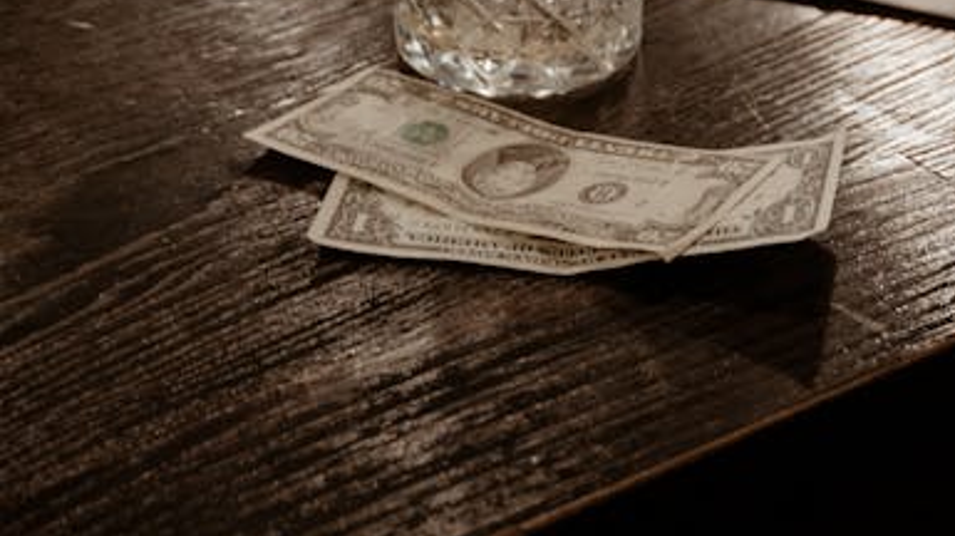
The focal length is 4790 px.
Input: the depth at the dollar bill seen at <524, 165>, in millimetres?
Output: Roughly 1174 mm from the viewpoint.
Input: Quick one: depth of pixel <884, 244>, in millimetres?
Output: Roughly 1164 mm.
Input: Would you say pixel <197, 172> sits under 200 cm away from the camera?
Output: yes
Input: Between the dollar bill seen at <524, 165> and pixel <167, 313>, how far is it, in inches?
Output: It comes to 4.0 in.
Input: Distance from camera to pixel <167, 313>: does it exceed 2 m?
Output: no
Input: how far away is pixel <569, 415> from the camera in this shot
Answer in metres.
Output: Roughly 1.094 m from the viewpoint.
